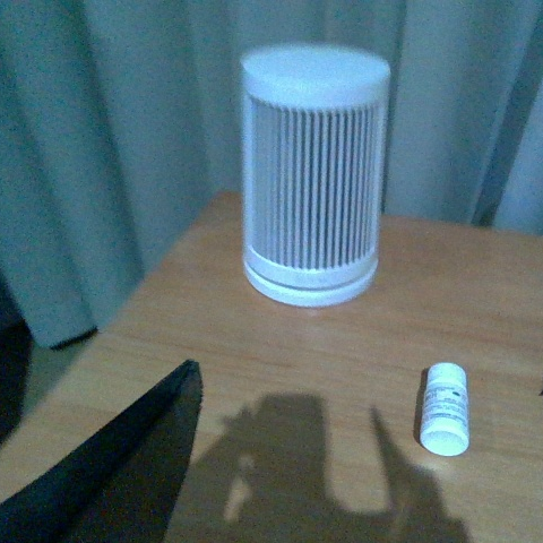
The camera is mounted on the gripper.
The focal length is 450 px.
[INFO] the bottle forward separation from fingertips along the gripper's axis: 122 mm
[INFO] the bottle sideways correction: 60 mm to the right
